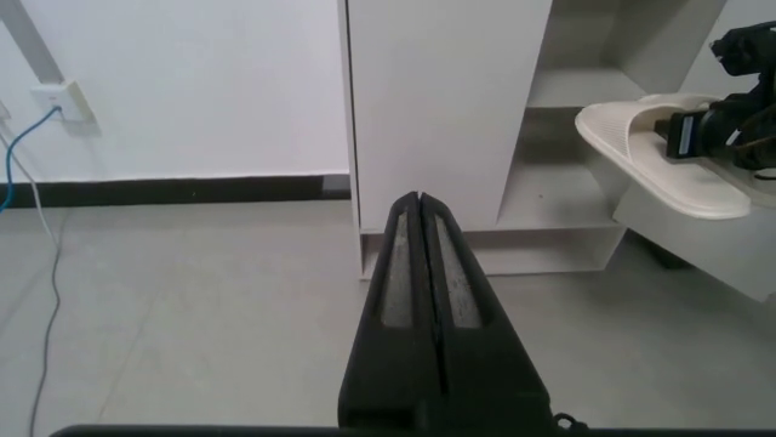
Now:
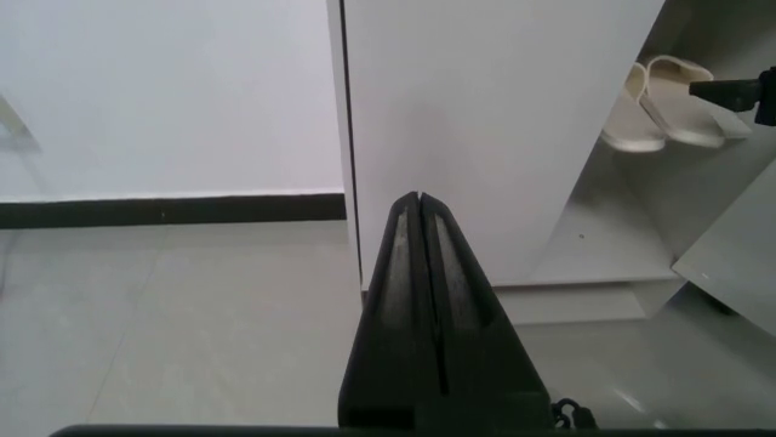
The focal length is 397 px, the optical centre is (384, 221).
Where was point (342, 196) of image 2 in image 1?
[345, 176]
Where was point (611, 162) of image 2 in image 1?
[565, 144]
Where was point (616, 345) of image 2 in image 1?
[574, 290]
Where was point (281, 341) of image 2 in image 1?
[295, 288]
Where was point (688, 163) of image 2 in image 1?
hidden
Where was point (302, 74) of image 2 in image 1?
[315, 71]
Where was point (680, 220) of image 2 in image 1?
[613, 179]
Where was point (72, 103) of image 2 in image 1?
[133, 95]
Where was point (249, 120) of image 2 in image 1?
[271, 110]
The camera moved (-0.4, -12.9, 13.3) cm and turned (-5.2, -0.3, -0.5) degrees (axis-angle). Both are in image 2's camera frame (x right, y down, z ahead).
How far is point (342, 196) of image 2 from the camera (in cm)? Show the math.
In image 1: (345, 176)
Lens distortion: small
Corrected for the turn = (345, 176) rotated by (5.2, 0.3, 0.5) degrees = (347, 139)
Shift in y = 139 - 196 = -57 px
Pixels from centre = 139 - 221 = -82 px
Depth = (focal length × move down - pixels from centre × move ahead) / shift = (397 × (-12.9) - (-82) × 13.3) / (-57) = (-5121.3 - (-1090.6)) / (-57) = -4030.7 / (-57) = 70.7 cm
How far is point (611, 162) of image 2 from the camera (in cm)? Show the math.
In image 1: (565, 144)
Lens distortion: small
Corrected for the turn = (565, 144) rotated by (5.2, 0.3, 0.5) degrees = (572, 107)
Shift in y = 107 - 162 = -55 px
Pixels from centre = 107 - 221 = -114 px
Depth = (focal length × move down - pixels from centre × move ahead) / shift = (397 × (-12.9) - (-114) × 13.3) / (-55) = (-5121.3 - (-1516.2)) / (-55) = -3605.1 / (-55) = 65.5 cm
